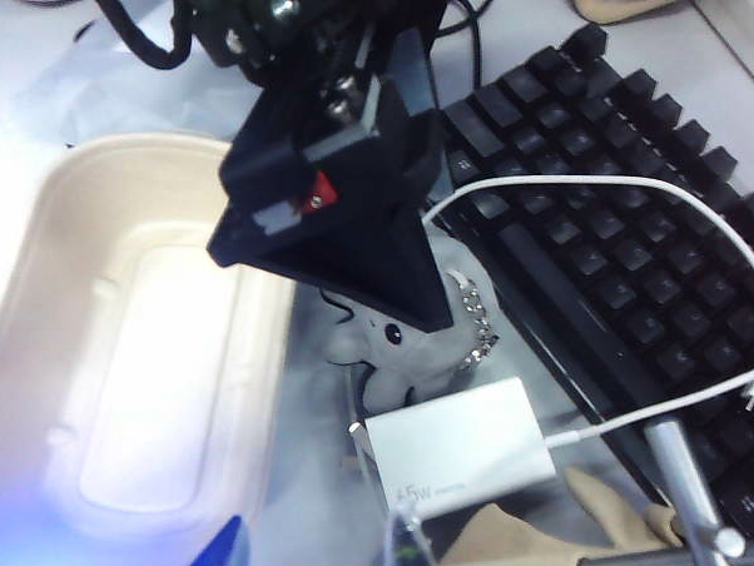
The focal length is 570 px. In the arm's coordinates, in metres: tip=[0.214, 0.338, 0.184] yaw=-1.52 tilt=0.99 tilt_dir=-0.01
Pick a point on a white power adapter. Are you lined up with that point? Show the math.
White power adapter: pixel (454, 451)
Where the gripper would land if lowered vertically: (314, 548)
Error right in the image ≈ 0.053 m
Error up in the image ≈ 0.035 m
Image right, in the arm's axes = (cos(yaw), sin(yaw)) = (cos(-1.52), sin(-1.52)) = (0.051, -0.999)
Image up, in the arm's axes = (-sin(yaw), cos(yaw)) = (0.999, 0.051)
Move = error right · image right + error up · image up = 0.053 · (0.051, -0.999) + 0.035 · (0.999, 0.051) = (0.038, -0.051) m
Target = tip + move = (0.214, 0.338) + (0.038, -0.051) = (0.252, 0.287) m
Distance to move = √(0.038² + (-0.051)²) = 0.064 m
Lined up (within 0.02 m)? 0.064 ≥ 0.02, so no
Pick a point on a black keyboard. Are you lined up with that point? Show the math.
Black keyboard: pixel (626, 288)
Where the gripper would land if lowered vertically: (314, 548)
Error right in the image ≈ 0.135 m
Error up in the image ≈ 0.110 m
Image right, in the arm's axes = (cos(yaw), sin(yaw)) = (cos(-1.52), sin(-1.52)) = (0.051, -0.999)
Image up, in the arm's axes = (-sin(yaw), cos(yaw)) = (0.999, 0.051)
Move = error right · image right + error up · image up = 0.135 · (0.051, -0.999) + 0.110 · (0.999, 0.051) = (0.117, -0.129) m
Target = tip + move = (0.214, 0.338) + (0.117, -0.129) = (0.331, 0.209) m
Distance to move = √(0.117² + (-0.129)²) = 0.174 m
Lined up (within 0.02 m)? 0.174 ≥ 0.02, so no
